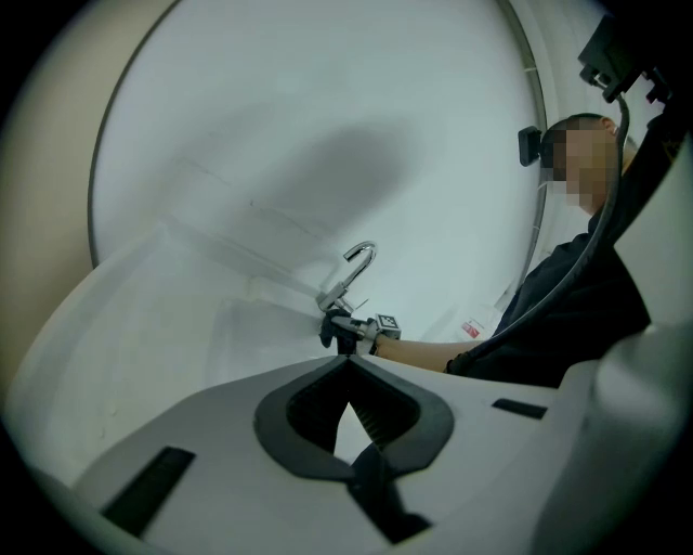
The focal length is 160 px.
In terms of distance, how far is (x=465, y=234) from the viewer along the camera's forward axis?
0.699m

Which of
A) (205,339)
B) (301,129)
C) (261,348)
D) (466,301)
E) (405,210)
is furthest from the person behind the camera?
(466,301)

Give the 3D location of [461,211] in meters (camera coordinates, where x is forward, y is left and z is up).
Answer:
(0.604, -0.506, 0.284)

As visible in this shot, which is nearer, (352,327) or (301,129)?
(301,129)

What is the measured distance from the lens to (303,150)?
12.23 inches

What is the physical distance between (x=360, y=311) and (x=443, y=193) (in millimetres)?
572

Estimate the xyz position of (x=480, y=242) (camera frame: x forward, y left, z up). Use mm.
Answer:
(801, -791, 203)

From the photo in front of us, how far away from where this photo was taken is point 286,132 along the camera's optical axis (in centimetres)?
27.5

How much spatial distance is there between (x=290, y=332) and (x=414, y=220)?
53.9 cm

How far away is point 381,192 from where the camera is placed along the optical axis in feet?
1.440

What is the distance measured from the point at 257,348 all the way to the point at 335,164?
0.489 m

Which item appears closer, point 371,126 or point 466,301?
point 371,126

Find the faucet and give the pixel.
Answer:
[358, 263]

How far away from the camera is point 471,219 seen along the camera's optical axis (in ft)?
2.160

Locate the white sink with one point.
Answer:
(164, 324)

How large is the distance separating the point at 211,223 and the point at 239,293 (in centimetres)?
17.9

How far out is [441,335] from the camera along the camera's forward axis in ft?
4.330

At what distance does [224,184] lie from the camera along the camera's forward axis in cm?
28.3

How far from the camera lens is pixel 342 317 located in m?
0.464

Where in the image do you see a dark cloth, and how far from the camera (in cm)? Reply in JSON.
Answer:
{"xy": [328, 331], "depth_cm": 44.9}
